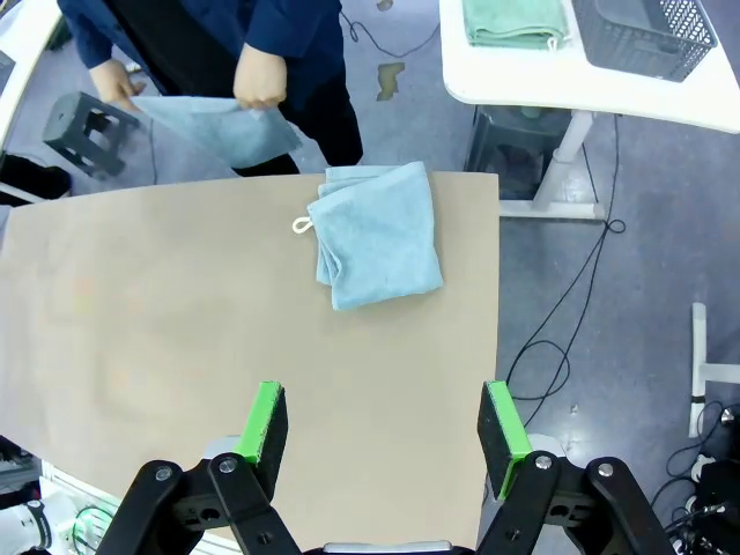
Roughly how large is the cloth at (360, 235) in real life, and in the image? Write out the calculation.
Actual span ≈ 16.3 cm
Endpoints: (318, 241), (432, 226)
Apparent span = √((432 − 318)² + (241 − 226)²) = 115 px
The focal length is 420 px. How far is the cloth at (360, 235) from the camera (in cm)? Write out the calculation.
Distance from the camera = focal length × actual span / apparent span = 420 × 16.3 / 115 = 59.5 cm
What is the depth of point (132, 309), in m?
0.668
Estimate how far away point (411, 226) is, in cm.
56.5
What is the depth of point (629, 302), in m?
1.308
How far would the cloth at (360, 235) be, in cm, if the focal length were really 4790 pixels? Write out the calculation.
Distance from the camera = focal length × actual span / apparent span = 4790 × 16.3 / 115 = 678.9 cm
